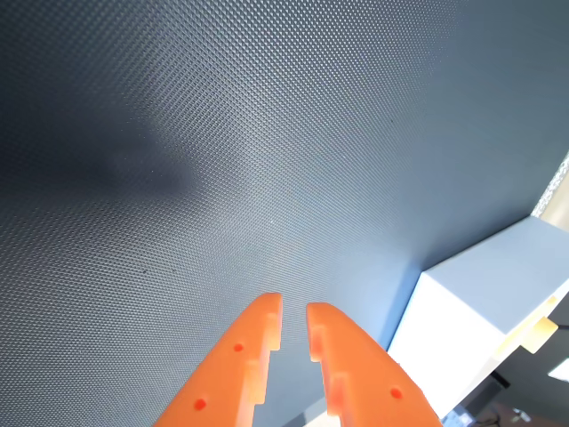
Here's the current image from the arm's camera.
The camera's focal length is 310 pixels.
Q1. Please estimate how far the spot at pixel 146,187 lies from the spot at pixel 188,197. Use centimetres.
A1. 1.9 centimetres

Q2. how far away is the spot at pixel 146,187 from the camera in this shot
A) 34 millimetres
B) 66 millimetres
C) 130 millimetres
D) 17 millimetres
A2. C)

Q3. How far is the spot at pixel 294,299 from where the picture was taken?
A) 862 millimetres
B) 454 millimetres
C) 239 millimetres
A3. C)

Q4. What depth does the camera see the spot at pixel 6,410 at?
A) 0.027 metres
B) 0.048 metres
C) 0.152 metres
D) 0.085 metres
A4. C)

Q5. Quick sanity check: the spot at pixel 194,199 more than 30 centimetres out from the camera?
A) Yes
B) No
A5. B)

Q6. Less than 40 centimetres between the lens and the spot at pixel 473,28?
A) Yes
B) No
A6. A)

